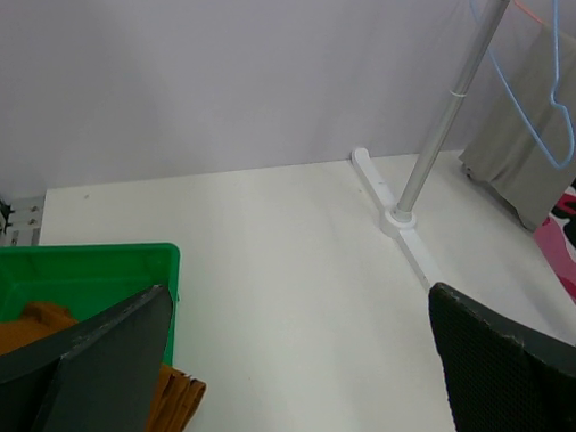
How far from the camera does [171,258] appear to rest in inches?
23.34

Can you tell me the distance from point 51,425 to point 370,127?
80.2 centimetres

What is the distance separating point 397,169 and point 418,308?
12.55 inches

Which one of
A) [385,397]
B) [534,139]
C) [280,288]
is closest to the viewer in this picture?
[385,397]

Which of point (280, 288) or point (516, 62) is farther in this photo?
point (516, 62)

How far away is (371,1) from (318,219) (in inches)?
13.32

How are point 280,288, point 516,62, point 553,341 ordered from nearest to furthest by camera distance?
point 553,341, point 280,288, point 516,62

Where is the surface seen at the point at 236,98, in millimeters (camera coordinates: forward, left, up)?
(716, 82, 186)

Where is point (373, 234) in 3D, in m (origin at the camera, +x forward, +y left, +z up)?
(0.735, -0.142, -0.031)

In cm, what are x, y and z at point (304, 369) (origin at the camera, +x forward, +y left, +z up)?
(55.7, -2.1, -19.6)

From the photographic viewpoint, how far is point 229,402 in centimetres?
52.0

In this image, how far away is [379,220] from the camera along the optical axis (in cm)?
75.8

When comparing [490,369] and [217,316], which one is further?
[217,316]

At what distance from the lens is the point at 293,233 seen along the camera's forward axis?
723mm

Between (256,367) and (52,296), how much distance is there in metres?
0.296

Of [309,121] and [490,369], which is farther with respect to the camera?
[309,121]

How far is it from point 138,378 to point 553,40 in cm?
76.2

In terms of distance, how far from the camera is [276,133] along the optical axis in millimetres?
786

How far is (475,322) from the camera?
108mm

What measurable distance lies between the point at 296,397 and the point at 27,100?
0.548 m

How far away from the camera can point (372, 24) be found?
0.686 meters

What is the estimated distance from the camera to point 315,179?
0.821m

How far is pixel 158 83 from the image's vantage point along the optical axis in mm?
667
